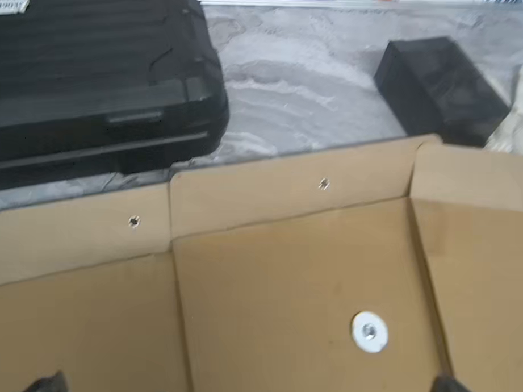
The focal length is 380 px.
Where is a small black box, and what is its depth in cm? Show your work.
Position in the image: (434, 88)
Edge pixels: (400, 123), (473, 64)
Size in the image = sqrt((473 - 400)**2 + (123 - 64)**2) = 94 px
Physical size ~ 8.7 cm
Depth = focal length * physical size / size in the image = 380 * 8.7 / 94 = 35.2 cm
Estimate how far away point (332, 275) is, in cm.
28.1
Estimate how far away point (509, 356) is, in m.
0.26
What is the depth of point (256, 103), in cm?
37.7
